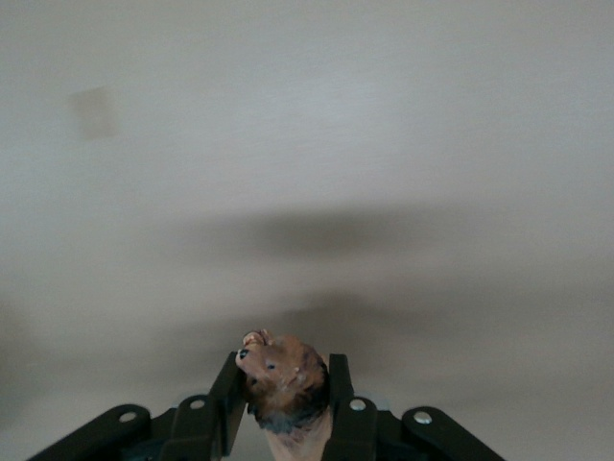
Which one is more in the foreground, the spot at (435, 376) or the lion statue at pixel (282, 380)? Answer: The lion statue at pixel (282, 380)
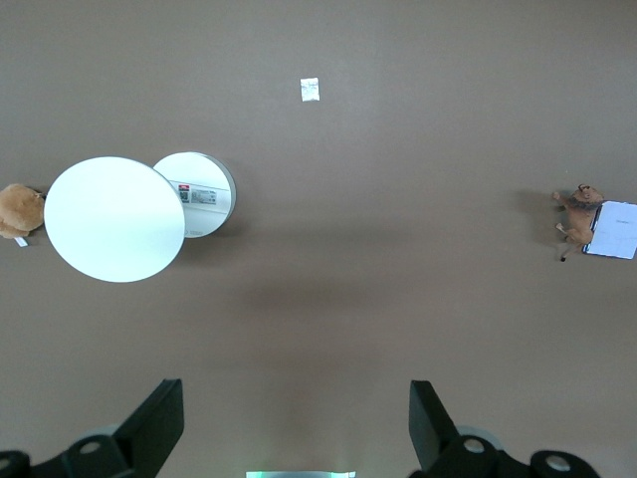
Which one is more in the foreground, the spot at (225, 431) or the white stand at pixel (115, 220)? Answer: The white stand at pixel (115, 220)
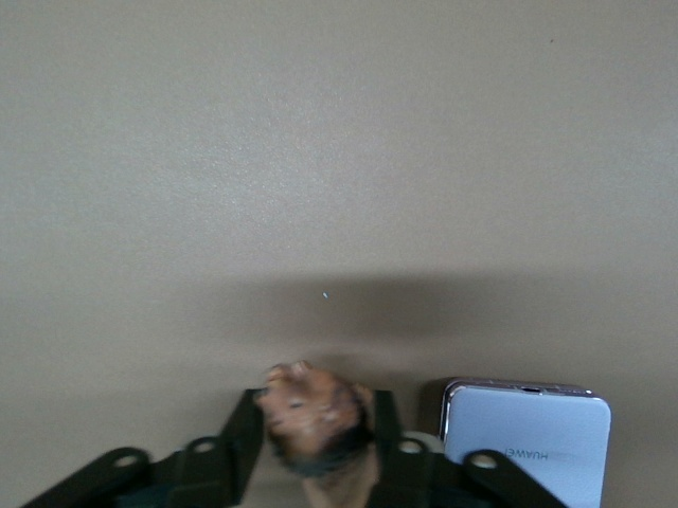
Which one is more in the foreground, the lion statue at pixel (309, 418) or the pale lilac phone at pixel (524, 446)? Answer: The lion statue
